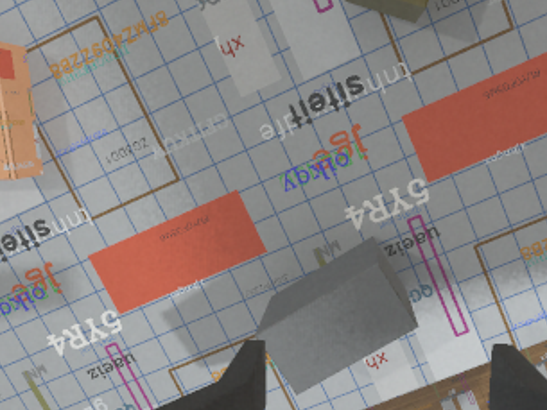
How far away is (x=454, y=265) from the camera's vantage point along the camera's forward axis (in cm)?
27.8

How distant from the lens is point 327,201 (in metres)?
0.28

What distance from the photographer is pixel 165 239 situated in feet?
0.99

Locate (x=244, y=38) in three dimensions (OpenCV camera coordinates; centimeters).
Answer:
(-1.4, -9.1, 27.4)

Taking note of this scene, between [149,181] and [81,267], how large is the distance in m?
0.07

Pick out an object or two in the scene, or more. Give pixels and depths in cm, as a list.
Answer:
- block [336,316]: 23.6 cm

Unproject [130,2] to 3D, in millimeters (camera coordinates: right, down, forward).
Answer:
(-76, -110, 281)

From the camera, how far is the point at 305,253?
0.29m

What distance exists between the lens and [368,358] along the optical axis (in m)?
0.30

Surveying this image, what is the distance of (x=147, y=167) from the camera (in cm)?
29.5

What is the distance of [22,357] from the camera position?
33.0 centimetres

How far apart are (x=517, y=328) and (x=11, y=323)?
0.31 meters

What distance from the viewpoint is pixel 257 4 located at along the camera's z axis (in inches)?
10.64
